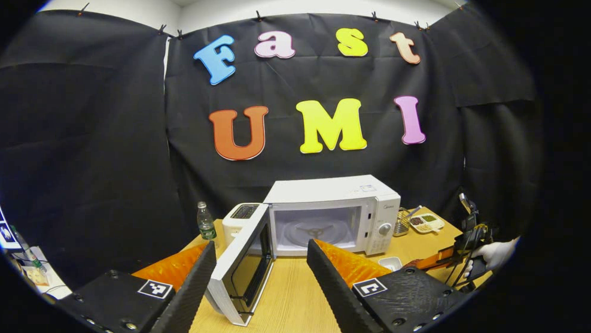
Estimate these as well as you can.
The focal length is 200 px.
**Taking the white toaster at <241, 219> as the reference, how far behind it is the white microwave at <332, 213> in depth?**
roughly 6 in

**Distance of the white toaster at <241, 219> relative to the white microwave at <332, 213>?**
roughly 14 in

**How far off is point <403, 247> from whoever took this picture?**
roughly 21 in

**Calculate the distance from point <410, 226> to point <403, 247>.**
roughly 6 in

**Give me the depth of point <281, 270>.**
roughly 20 in

